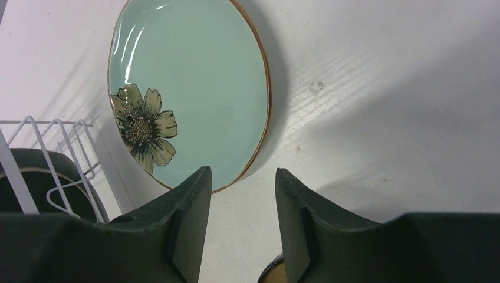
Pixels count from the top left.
- I need the approach-axis distance from the fingertips to the plate at (190, 84). Give it in mm. Answer in JSON.
- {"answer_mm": 125}
- What lateral offset separates the plate at (190, 84) from the gripper's fingertips in mm? Answer in JSON. Positive means right.
- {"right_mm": -54}
